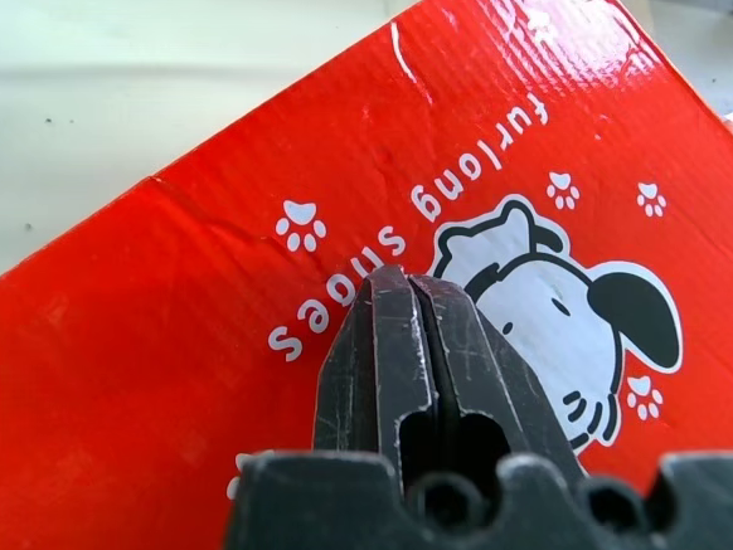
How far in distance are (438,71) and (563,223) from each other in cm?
5.1

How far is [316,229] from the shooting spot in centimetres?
11.2

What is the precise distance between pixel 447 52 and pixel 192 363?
9.8 cm

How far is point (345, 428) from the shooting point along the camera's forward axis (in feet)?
0.201

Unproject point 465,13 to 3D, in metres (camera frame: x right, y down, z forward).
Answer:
(0.027, -0.071, 0.132)

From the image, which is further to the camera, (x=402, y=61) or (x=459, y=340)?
(x=402, y=61)

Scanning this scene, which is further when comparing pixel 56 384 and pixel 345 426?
pixel 56 384

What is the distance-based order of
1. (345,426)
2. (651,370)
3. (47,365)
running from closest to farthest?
(345,426) < (47,365) < (651,370)

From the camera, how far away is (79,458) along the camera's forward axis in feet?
0.310

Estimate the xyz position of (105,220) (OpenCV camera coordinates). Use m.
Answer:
(-0.052, -0.011, 0.098)

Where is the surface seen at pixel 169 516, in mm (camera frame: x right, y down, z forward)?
(-37, 46, 95)

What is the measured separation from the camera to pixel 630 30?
0.480 feet

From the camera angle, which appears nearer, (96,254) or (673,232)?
(96,254)

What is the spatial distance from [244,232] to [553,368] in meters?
0.080

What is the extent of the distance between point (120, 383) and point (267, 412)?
0.096 feet

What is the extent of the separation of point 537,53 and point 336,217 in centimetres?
7.6

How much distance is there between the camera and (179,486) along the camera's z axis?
0.096 meters

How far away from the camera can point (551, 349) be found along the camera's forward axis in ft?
0.402

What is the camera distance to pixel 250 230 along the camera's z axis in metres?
0.107

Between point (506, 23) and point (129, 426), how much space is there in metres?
0.136

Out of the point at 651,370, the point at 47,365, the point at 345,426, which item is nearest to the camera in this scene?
the point at 345,426

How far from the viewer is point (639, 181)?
13.6 centimetres

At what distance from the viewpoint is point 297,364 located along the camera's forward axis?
106mm
